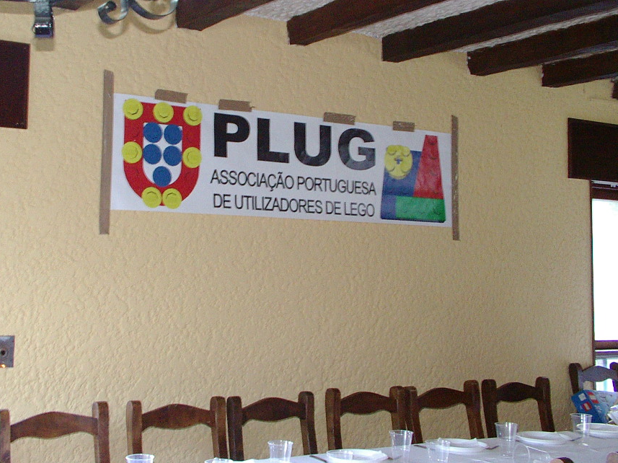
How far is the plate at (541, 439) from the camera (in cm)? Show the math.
Opposite edges: (516, 437), (571, 440)
True span ≈ 22.0 cm
Apparent span = sqrt((571 - 516)^2 + (440 - 437)^2) = 55 px
Focal length ≈ 980 px
Depth = focal length * true span / apparent span = 980 * 22.0 / 55 = 392.0 cm
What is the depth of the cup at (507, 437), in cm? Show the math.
Opposite edges: (508, 422), (504, 455)
True span ≈ 12.6 cm
Apparent span = sqrt((508 - 504)^2 + (455 - 422)^2) = 33 px
Depth = focal length * true span / apparent span = 980 * 12.6 / 33 = 374.2 cm
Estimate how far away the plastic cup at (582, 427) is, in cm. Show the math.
Opposite edges: (582, 413), (582, 444)
True span ≈ 12.4 cm
Apparent span = 444 - 413 = 31 px
Depth = focal length * true span / apparent span = 980 * 12.4 / 31 = 392.0 cm
